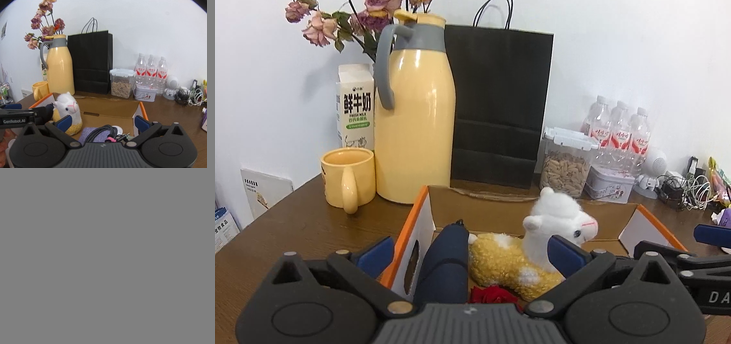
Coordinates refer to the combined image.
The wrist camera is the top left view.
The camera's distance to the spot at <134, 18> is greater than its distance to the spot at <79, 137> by 17.1 cm.
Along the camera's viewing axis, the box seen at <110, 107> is 31.5 cm out.
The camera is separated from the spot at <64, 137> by 6.1 cm.
